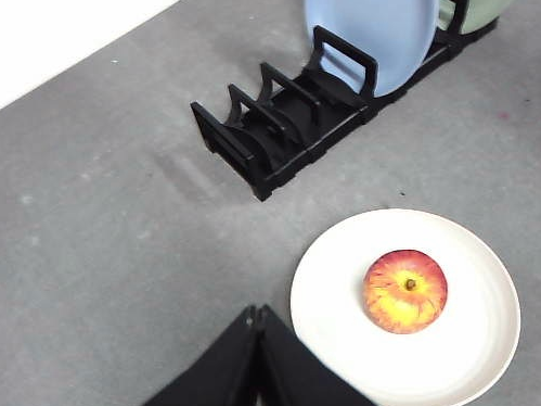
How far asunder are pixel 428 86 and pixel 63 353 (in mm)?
534

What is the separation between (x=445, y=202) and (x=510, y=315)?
0.142 m

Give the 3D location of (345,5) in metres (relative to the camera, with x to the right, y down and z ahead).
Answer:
(0.093, -0.244, 0.627)

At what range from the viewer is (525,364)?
434 millimetres

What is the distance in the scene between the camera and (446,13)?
65.1cm

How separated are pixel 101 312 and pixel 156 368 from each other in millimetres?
96

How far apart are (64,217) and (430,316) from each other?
1.461 feet

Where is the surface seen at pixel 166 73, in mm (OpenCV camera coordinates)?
(-156, -194, 742)

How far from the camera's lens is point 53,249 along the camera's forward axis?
0.587 metres

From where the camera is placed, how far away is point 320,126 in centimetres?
59.6

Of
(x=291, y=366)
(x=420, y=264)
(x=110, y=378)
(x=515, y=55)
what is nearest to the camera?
(x=291, y=366)

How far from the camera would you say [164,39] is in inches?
31.19

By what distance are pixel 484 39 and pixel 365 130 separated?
8.46 inches

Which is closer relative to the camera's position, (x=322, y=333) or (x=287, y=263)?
(x=322, y=333)

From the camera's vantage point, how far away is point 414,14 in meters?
0.551

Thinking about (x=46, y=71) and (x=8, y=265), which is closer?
(x=8, y=265)

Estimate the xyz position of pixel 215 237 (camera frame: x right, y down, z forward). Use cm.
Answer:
(-6.3, 3.9, 56.1)

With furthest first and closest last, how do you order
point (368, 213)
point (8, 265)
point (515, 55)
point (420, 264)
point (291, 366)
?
point (515, 55) > point (8, 265) > point (368, 213) > point (420, 264) > point (291, 366)

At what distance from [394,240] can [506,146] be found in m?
0.179

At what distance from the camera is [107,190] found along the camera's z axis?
629 mm

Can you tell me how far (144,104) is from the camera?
0.711 m

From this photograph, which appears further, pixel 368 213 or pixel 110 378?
pixel 368 213

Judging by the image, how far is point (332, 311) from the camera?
0.485m
